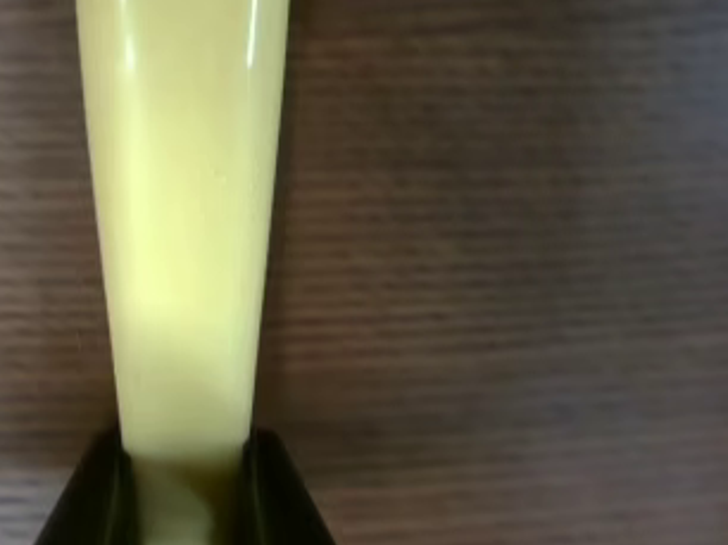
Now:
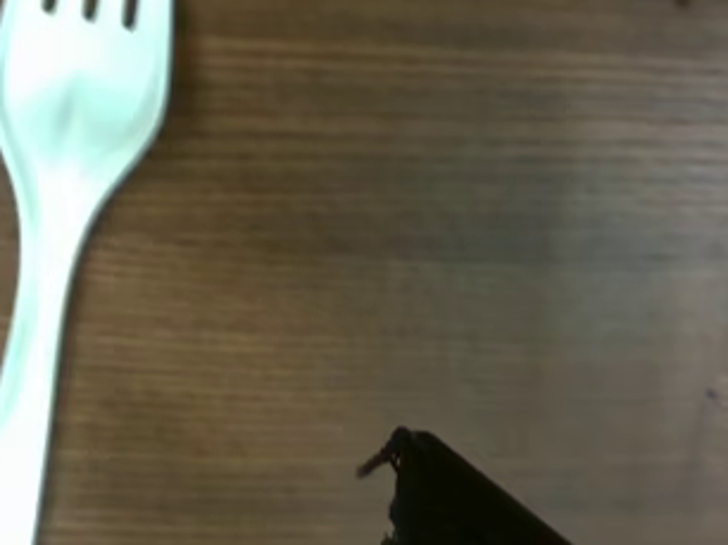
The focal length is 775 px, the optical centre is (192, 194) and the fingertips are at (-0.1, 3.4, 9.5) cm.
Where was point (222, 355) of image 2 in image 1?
[19, 216]
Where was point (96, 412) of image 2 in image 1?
out of view
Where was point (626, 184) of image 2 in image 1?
out of view
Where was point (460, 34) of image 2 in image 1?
out of view
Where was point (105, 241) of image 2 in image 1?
out of view
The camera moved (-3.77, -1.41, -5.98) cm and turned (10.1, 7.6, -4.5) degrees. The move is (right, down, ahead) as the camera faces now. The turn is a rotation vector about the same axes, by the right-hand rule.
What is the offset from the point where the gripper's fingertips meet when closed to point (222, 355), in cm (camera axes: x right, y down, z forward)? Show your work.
In image 1: (19, 216)
Lens distortion: small
With the camera's turn undone = (19, 216) rotated by (-10.1, -7.6, 4.5) degrees = (-105, 340)
Disparity in x = -105 − 222 = -327 px
Pixels from centre = -105 − 192 = -297 px
Depth = (focal length × move right − pixels from centre × move ahead) / disparity = (775 × (-3.77) − (-297) × (-5.98)) / (-327) = (-2921.75 − 1776.06) / (-327) = -4697.81 / (-327) = 14.4 cm
Right of the camera = (x − centre x) × depth / focal length = (222 − 192) × 14.4 / 775 = 0.6 cm
Down from the camera = (y − centre y) × depth / focal length = (355 − 194) × 14.4 / 775 = 3.0 cm
Offset = (right, down, depth) − fingertips = (0.6, 3.0, 14.4) − (-0.1, 3.4, 9.5) = (0.7, -0.4, 4.9) cm
Between the fingers? no
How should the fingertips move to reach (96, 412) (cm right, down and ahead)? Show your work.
In image 1: out of view, so can't triangulate
Depth ≈ 14.2 cm
Right of the camera = (x − centre x) × depth / focal length = (96 − 192) × 14.2 / 775 = -1.8 cm
Down from the camera = (y − centre y) × depth / focal length = (412 − 194) × 14.2 / 775 = 4.0 cm
Offset = (right, down, depth) − fingertips = (-1.8, 4.0, 14.2) − (-0.1, 3.4, 9.5) = (-1.7, 0.6, 4.7) cm
Between the fingers? no
